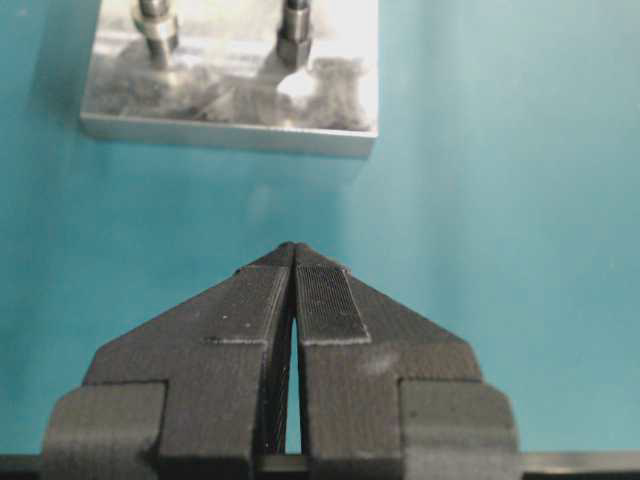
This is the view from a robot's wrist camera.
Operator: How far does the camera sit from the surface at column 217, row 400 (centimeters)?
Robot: 7.7
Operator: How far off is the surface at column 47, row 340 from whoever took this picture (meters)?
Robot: 0.292
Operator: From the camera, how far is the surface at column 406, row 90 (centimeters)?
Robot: 35.1
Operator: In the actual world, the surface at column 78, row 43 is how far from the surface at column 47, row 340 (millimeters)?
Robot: 164
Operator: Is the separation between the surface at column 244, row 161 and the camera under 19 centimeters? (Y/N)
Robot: N
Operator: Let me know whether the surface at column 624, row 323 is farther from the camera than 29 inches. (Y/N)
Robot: N
